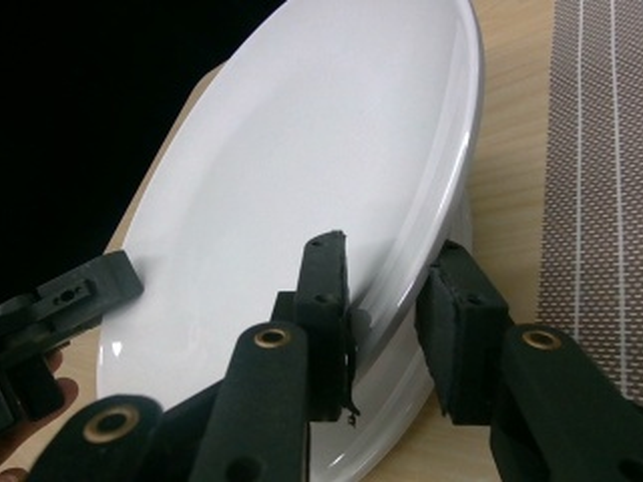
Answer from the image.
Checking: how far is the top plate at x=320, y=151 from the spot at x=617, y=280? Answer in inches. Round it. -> My estimate is 5 in.
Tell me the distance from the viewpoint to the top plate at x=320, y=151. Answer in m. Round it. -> Somewhere near 0.18 m.
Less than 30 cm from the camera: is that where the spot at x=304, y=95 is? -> yep
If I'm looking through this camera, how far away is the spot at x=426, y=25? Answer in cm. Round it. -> The camera is 14 cm from the spot at x=426, y=25.
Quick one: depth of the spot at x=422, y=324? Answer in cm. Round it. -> 9 cm from the camera.
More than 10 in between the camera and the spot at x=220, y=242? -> nope
